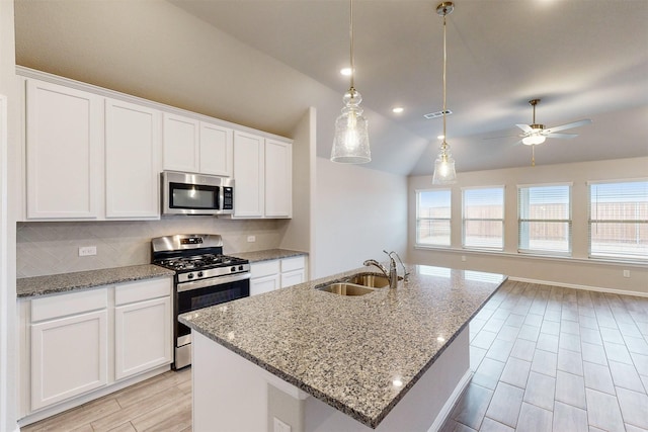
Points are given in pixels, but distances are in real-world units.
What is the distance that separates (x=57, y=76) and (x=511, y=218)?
24.9 feet

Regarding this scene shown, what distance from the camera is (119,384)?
7.91ft

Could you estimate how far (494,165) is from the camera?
642 centimetres

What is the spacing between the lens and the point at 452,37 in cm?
268

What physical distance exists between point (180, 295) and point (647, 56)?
5.23 meters

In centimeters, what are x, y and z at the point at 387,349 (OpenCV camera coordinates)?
(25, 53, 114)

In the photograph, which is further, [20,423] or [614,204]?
[614,204]

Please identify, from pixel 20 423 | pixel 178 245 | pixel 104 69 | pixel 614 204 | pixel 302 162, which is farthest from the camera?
pixel 614 204

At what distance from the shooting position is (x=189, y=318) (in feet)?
5.06

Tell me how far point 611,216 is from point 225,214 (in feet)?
22.6

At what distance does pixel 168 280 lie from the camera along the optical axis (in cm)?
264

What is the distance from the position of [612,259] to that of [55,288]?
8.03 m

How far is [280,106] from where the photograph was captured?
12.3 ft

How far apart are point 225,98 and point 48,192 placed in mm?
1898

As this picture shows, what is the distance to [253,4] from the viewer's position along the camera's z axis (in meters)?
2.29

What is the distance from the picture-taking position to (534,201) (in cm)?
618

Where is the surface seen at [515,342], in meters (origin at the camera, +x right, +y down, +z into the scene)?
(2.27, 1.50, 3.38)

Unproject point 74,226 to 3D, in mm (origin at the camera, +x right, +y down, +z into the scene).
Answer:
(-2252, 91, 2582)

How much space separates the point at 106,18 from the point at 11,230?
173cm

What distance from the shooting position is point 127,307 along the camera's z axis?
7.81 feet

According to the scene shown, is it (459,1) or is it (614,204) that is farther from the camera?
(614,204)

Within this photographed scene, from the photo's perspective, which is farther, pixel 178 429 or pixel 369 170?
pixel 369 170

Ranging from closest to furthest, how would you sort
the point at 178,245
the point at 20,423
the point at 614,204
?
1. the point at 20,423
2. the point at 178,245
3. the point at 614,204
